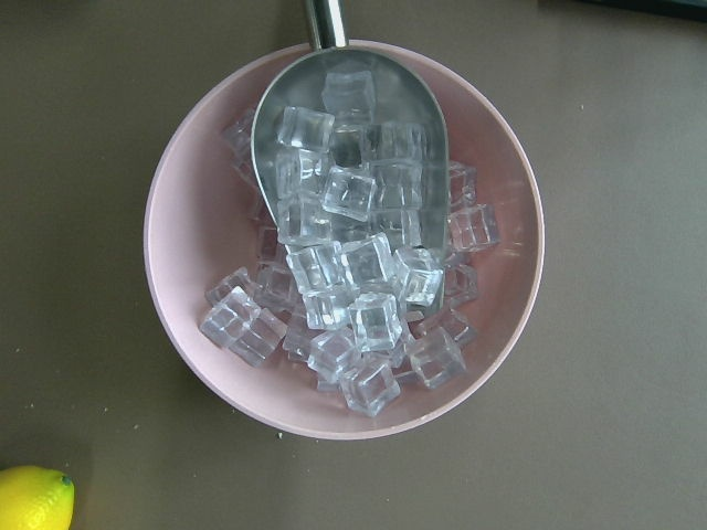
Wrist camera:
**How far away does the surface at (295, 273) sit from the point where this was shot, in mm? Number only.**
269

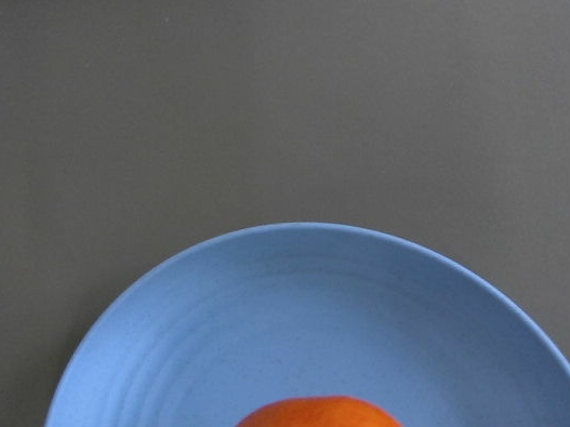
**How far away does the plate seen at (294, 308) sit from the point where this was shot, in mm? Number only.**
221

